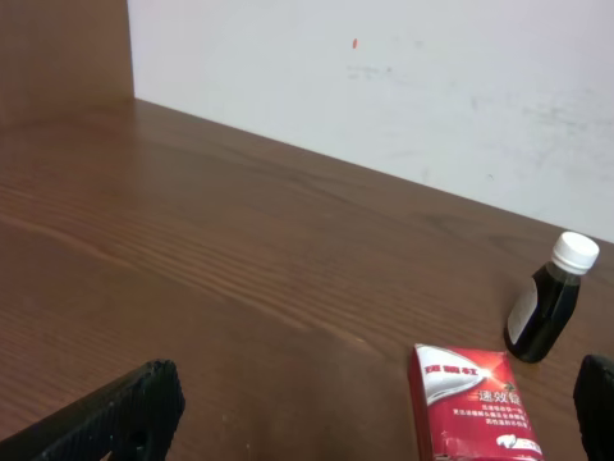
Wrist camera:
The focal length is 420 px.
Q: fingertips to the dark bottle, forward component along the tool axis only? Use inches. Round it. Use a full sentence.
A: Moving straight along its axis, the tool tip reaches the level of the dark bottle after 8 inches.
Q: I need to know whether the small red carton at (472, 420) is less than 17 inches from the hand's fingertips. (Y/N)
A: Y.
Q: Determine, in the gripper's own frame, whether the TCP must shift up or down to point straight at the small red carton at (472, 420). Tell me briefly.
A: The gripper should go down.
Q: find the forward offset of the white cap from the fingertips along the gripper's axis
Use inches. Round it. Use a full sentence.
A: Depth-wise, along the approach, the white cap lies in front of the fingers by 8 inches.
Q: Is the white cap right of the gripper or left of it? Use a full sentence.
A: Compared with the jaws, the white cap is off to the right.
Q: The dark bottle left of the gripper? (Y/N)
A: N.
